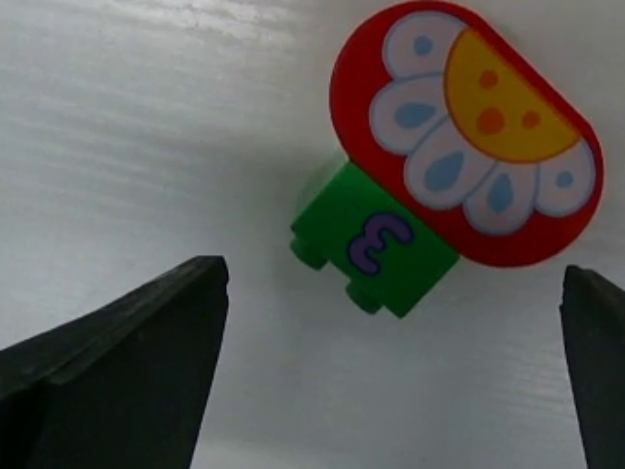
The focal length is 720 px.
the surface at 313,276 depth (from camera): 0.186 metres
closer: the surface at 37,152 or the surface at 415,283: the surface at 415,283
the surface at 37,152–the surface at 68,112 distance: 0.013 metres
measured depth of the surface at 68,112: 0.178 metres
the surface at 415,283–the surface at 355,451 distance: 0.068 metres
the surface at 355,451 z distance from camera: 0.199 metres
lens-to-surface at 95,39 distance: 0.173 metres
